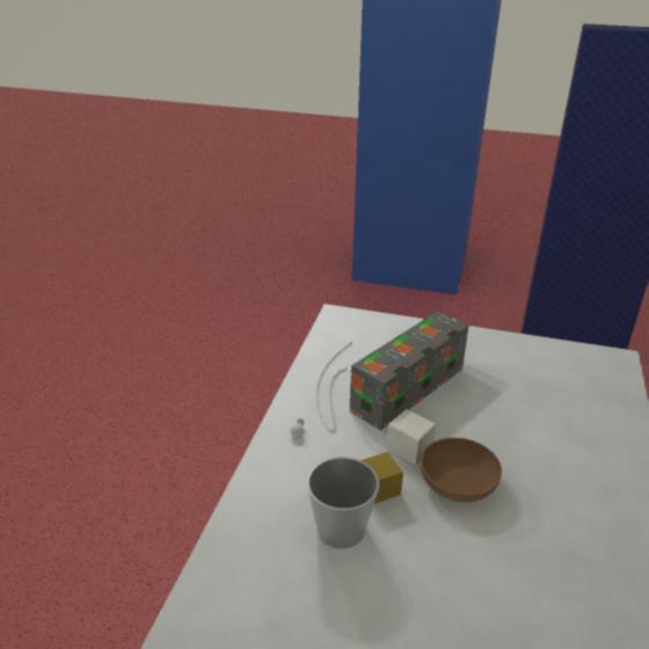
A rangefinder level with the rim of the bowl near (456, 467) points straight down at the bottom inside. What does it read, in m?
0.030 meters
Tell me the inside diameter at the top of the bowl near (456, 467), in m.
0.109 meters
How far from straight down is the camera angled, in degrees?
57 deg
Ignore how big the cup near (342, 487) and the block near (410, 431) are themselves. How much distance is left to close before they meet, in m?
0.122 meters
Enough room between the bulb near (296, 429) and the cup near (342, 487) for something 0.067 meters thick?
Yes
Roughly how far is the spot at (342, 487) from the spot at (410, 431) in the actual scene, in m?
0.145 meters
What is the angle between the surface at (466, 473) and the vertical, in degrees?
90 deg
